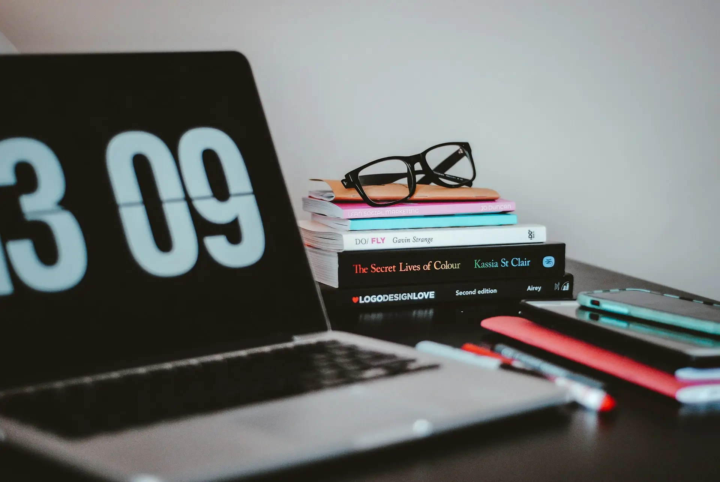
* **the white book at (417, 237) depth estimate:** 0.86 m
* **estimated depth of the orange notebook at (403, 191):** 0.91 m
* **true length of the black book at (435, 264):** 0.22 m
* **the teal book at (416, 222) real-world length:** 0.18 m
